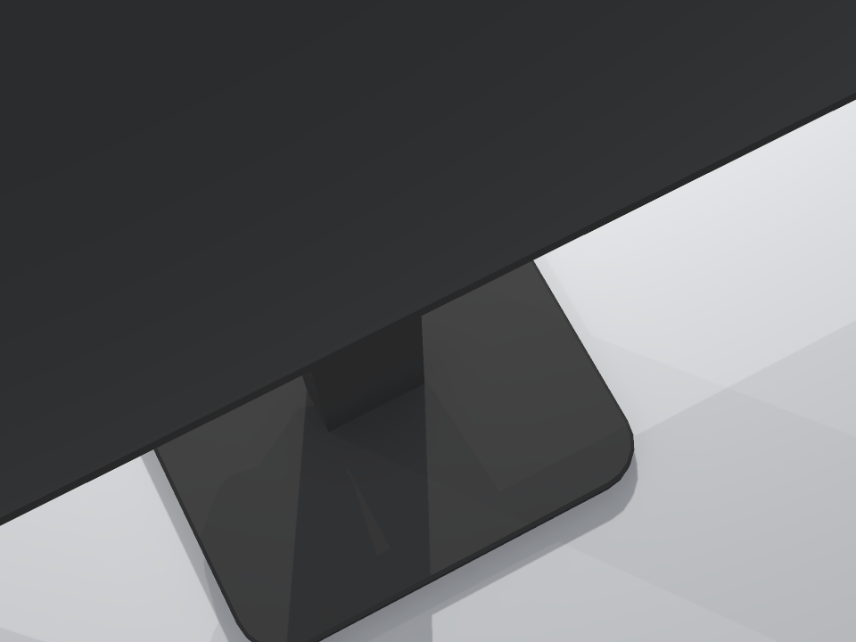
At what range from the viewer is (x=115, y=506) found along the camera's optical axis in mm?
764

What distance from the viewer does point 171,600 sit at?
0.748 metres

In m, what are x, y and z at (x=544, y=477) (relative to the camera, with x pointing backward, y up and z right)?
(-0.756, -0.078, 0.058)

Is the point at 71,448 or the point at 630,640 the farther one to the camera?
the point at 630,640

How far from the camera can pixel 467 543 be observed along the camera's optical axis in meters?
0.745

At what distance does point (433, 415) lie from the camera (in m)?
0.767

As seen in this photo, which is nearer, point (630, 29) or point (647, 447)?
point (630, 29)

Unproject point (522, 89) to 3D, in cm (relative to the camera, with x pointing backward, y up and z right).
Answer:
(-48.7, 7.5, 3.1)

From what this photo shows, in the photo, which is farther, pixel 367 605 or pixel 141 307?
pixel 367 605

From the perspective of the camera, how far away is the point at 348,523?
2.458 feet

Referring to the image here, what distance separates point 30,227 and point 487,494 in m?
0.387

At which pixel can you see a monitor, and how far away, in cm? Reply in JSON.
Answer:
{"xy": [334, 228], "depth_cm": 51.2}

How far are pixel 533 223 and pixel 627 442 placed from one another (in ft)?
0.636

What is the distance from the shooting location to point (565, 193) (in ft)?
1.949

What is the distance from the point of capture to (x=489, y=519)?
749 millimetres

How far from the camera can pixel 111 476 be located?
0.769m

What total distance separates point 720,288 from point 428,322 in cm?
15.6

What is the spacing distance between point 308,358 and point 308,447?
153mm
